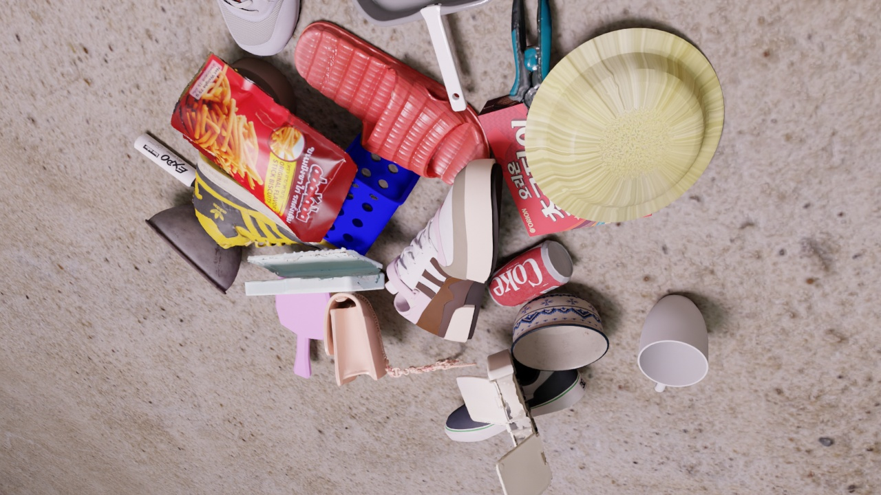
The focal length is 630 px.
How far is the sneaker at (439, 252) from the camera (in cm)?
71.1
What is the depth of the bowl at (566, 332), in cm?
77.0
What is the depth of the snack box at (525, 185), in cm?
64.5
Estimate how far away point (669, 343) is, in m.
0.68
